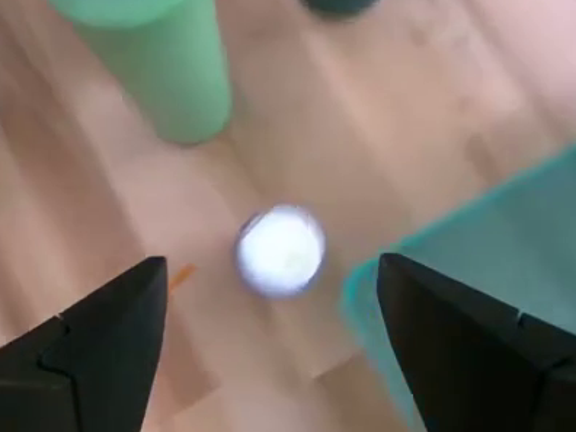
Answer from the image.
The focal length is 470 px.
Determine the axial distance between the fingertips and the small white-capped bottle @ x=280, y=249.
0.041 metres.
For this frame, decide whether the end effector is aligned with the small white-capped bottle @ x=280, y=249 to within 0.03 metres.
Yep.
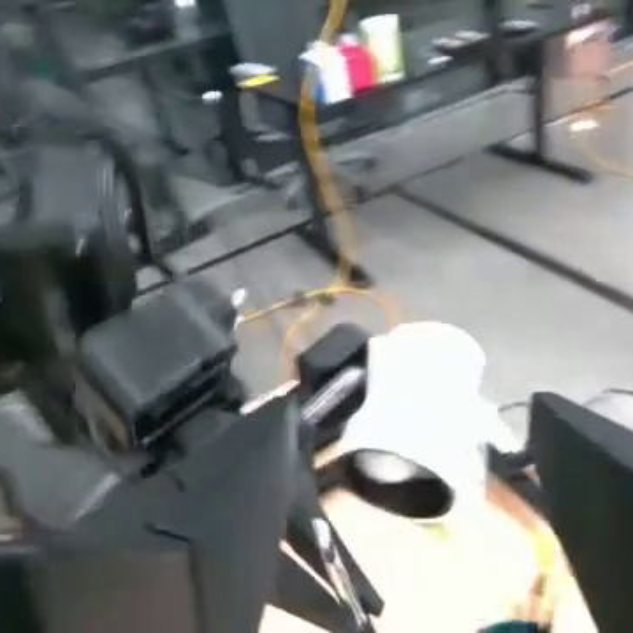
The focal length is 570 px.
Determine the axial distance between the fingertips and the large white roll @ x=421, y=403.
0.326 metres.
